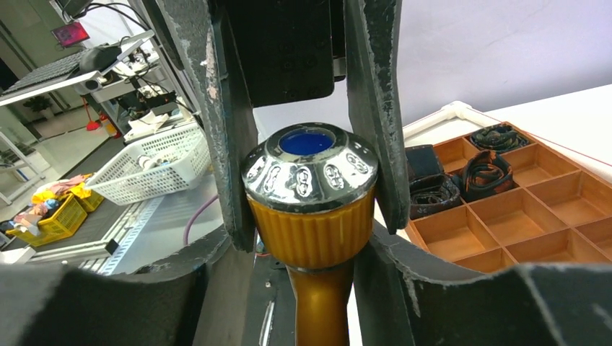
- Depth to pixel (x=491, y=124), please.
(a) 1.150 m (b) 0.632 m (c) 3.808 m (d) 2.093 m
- b
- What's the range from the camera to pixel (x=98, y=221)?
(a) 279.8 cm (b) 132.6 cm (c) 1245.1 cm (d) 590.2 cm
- a
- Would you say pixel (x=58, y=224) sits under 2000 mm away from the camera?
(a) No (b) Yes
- a
